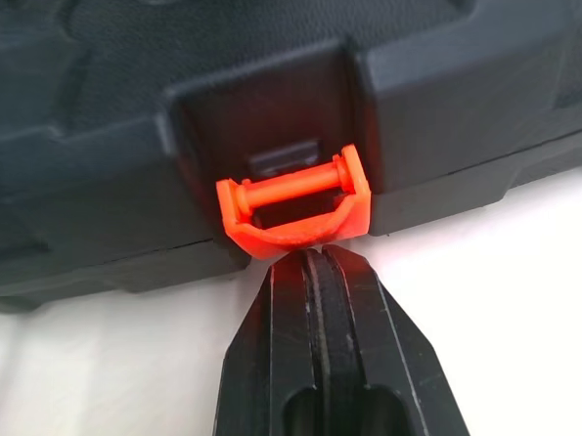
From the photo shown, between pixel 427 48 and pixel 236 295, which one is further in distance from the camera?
pixel 236 295

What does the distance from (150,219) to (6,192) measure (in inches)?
0.97

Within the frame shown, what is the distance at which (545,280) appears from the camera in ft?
0.328

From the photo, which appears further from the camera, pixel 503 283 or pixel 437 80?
pixel 503 283

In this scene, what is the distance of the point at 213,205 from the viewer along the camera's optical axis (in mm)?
76

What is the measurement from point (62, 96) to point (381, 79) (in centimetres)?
5.8

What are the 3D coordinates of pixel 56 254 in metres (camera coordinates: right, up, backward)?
(-0.050, -0.008, -0.081)

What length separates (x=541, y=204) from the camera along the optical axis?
0.108m

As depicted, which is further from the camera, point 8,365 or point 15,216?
point 8,365

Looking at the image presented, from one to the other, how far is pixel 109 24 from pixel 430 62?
67mm

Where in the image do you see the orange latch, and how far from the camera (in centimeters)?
(293, 203), 7.6 centimeters

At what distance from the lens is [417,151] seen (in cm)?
7.2

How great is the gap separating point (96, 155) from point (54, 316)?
0.090 meters

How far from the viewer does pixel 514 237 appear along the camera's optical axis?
4.18 inches

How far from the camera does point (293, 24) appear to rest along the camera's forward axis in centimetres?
6.5

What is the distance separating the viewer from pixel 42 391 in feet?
0.378

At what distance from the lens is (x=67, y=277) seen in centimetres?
9.0

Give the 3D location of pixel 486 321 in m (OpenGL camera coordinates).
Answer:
(0.050, -0.026, -0.098)
